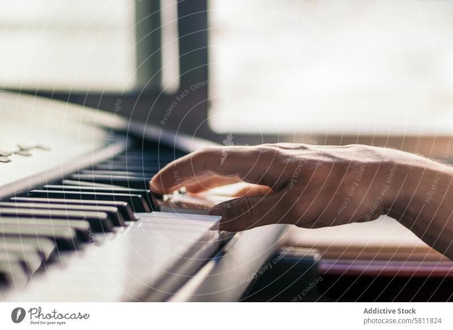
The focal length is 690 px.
Input: Give the depth of the black piano key at 75,202 relative to the camera. [inches]
Output: 18.1 inches
